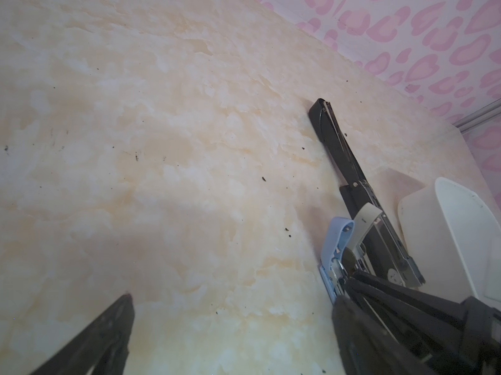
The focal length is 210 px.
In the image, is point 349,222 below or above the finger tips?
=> Point 349,222 appears above the finger tips in the image.
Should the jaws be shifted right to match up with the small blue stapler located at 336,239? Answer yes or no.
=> yes
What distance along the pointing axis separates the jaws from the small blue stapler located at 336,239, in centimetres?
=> It's 10.8cm.
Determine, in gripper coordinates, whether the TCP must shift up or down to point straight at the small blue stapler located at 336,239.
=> The gripper should go down.
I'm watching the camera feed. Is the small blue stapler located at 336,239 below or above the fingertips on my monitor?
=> In the shot, the small blue stapler located at 336,239 is above the fingertips.
